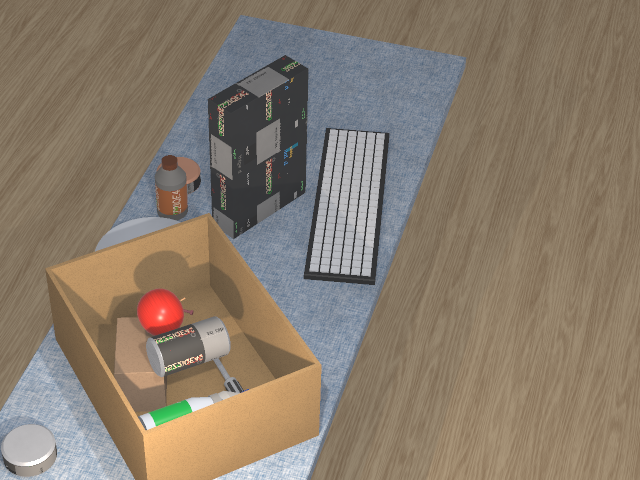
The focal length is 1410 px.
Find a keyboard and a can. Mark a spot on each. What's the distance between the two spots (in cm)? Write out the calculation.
Keyboard: pixel (348, 207), depth ≈ 269.4 cm
Can: pixel (29, 450), depth ≈ 221.8 cm
Gap across the image ≈ 64.5 cm
Depth gap = 269.4 − 221.8 = 47.6 cm
Distance = √(gap across the image² + depth gap²) = √(64.5² + 47.6²) = 80.2 cm
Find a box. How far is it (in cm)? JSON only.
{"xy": [137, 368], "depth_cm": 226.5}
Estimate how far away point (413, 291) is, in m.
3.485
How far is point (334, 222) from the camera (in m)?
2.657
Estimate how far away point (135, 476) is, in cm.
221.4
